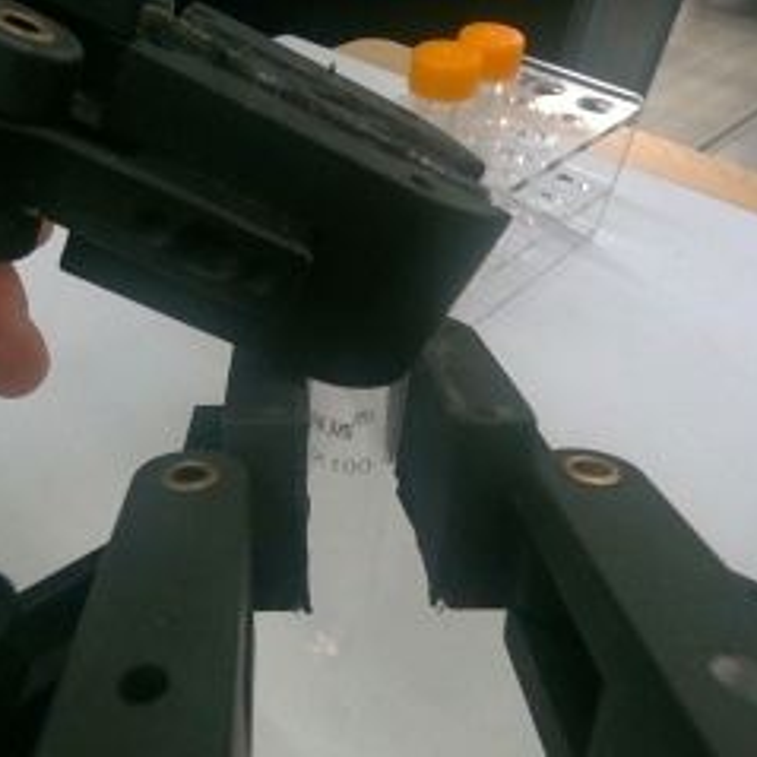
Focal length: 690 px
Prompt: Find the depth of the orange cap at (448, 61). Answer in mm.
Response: The orange cap at (448, 61) sits about 201mm away.

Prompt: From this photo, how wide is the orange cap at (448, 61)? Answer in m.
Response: Approximately 0.020m.

